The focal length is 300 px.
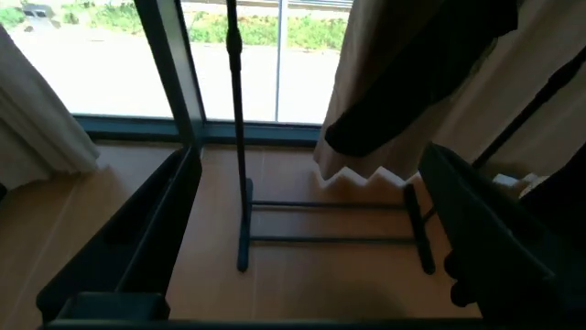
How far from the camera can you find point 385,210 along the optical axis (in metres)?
1.329

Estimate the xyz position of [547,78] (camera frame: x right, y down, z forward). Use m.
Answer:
(0.824, -0.273, 0.946)

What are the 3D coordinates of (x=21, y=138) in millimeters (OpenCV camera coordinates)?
(-1014, -94, 1121)

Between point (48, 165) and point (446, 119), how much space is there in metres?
1.647

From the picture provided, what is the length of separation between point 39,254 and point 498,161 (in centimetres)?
191.2

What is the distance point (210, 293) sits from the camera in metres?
1.073

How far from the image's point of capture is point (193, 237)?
1191 millimetres

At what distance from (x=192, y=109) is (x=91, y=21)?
1.513 feet

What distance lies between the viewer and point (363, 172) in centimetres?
136.8

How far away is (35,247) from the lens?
1.111 m

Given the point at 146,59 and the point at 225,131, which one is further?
the point at 225,131

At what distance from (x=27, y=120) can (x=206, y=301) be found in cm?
89.2

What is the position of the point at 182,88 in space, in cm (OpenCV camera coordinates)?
(-40.7, -28.8, 113.6)

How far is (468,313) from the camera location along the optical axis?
1.102m

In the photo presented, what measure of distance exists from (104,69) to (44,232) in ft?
2.267

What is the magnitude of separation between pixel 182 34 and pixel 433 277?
133.6 centimetres

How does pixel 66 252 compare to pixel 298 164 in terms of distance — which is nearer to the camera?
pixel 66 252

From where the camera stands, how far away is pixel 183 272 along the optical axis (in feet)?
3.636

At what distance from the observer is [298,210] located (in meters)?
1.300

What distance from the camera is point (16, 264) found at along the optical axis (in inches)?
42.15

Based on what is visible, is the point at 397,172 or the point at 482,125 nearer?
the point at 482,125
